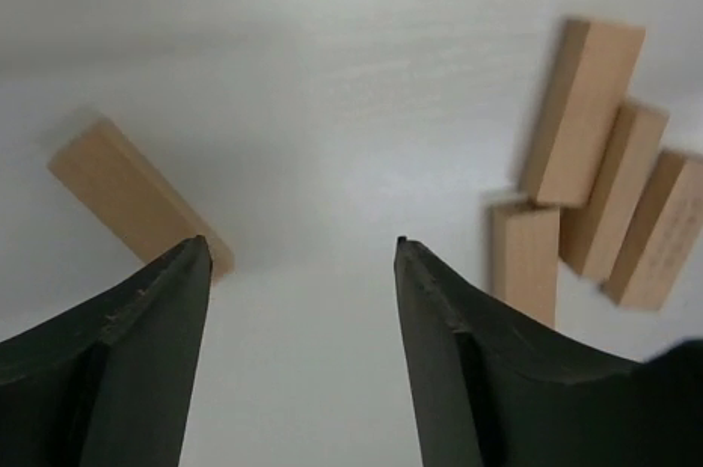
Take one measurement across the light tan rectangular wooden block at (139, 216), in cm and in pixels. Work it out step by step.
Real size ≈ 2.7 cm
Edges: (118, 236), (171, 187)
Size in pixels = √((171 - 118)² + (236 - 187)²) = 72 px
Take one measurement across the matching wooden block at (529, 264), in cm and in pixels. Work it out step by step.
Real size ≈ 2.8 cm
Edges: (492, 263), (557, 265)
Size in pixels = √((557 - 492)² + (265 - 263)²) = 65 px
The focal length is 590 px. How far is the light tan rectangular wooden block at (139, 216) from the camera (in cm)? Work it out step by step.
Depth = focal length × real size / size in pixels = 590 × 2.7 / 72 = 22.1 cm
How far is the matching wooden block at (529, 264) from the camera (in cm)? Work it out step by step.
Depth = focal length × real size / size in pixels = 590 × 2.8 / 65 = 25.4 cm
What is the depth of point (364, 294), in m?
0.263
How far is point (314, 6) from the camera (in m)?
0.214
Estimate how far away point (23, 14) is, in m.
0.200
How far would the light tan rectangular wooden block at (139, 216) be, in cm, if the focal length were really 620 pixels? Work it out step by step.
Depth = focal length × real size / size in pixels = 620 × 2.7 / 72 = 23.2 cm
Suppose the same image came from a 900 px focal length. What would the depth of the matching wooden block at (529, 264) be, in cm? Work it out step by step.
Depth = focal length × real size / size in pixels = 900 × 2.8 / 65 = 38.8 cm
